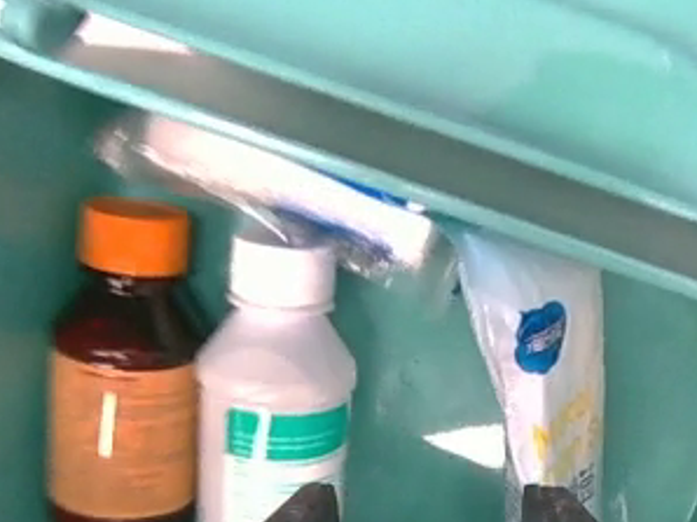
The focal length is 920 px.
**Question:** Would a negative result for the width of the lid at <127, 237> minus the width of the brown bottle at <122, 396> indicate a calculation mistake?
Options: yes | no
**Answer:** no

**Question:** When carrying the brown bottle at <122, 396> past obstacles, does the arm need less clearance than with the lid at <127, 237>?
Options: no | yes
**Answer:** no

